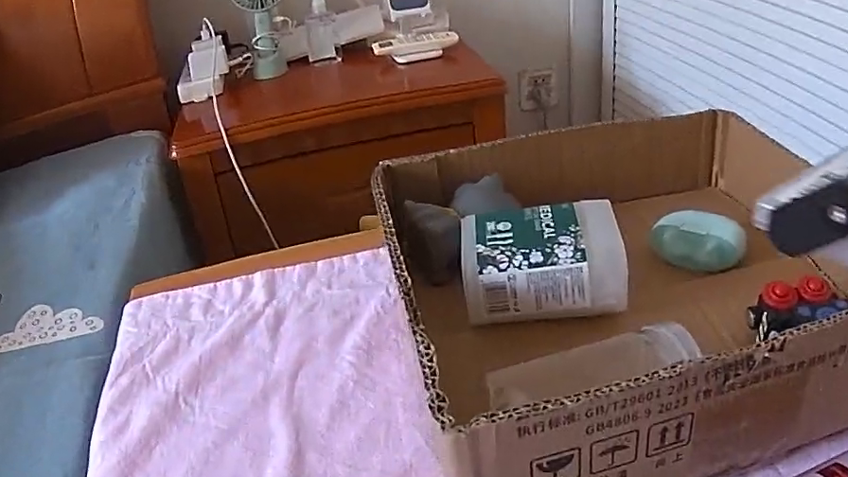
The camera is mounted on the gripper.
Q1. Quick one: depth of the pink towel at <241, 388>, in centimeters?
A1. 37.4

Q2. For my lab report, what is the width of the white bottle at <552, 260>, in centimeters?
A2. 8.4

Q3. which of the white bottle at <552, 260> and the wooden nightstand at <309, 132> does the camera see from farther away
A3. wooden nightstand

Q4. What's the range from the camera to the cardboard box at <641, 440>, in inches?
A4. 10.7

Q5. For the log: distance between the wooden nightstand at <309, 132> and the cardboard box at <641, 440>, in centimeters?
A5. 77.4

